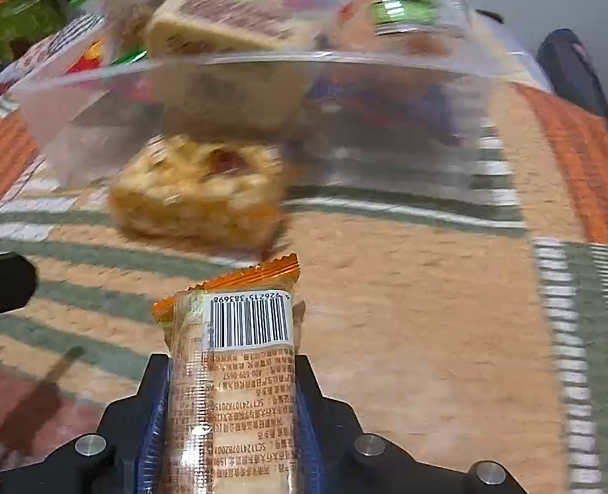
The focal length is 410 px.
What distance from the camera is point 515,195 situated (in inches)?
7.10

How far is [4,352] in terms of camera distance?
0.418 feet

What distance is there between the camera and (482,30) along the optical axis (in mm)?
520

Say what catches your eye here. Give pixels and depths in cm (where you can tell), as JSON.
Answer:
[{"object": "cracker packet", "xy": [237, 414], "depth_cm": 9.4}, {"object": "wrapped yellow pastry", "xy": [201, 195], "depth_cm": 14.8}, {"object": "clear plastic bin", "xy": [370, 122]}]

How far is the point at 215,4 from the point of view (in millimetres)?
149

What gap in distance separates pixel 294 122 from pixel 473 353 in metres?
0.117

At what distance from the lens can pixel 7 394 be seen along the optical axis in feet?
0.374

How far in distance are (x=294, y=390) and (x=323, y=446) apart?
0.89 inches

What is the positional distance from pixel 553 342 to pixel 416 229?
0.073 metres

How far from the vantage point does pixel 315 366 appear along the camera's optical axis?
0.125m

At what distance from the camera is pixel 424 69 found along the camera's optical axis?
144 mm

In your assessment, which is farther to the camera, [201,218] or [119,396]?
[201,218]

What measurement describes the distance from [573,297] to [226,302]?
0.440 feet

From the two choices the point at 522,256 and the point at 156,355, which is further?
the point at 522,256

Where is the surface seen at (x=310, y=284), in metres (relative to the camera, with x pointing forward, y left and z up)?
(0.150, -0.002, -0.013)

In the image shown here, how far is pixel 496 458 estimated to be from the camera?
0.323 feet

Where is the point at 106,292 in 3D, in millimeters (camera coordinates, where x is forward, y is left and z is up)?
(149, 78, -18)

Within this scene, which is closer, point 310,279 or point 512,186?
point 310,279
